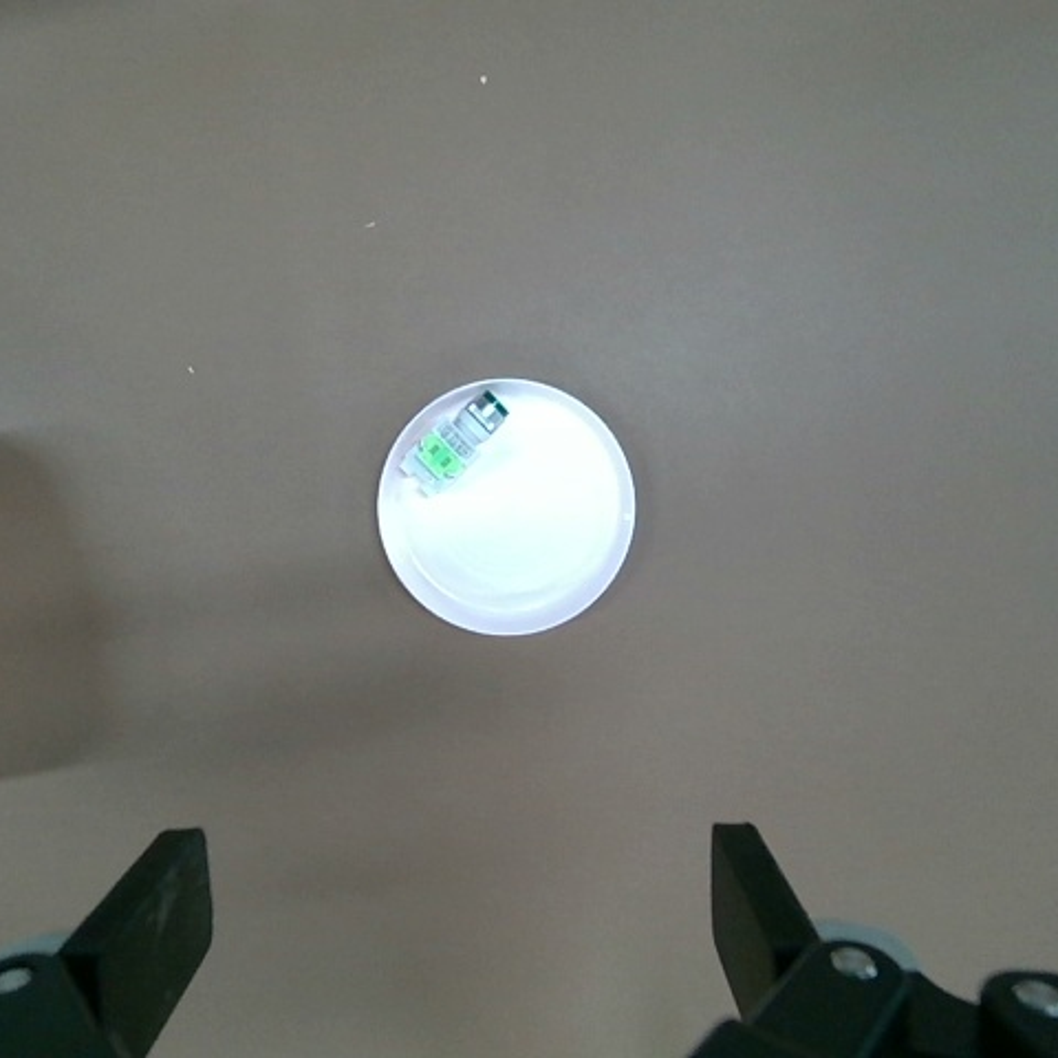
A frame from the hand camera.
Any idea how wide the pink round dish at x=534, y=554 is? [inches]
Roughly 7 inches
Let me know the depth of the pink round dish at x=534, y=554. [inches]
Roughly 25 inches
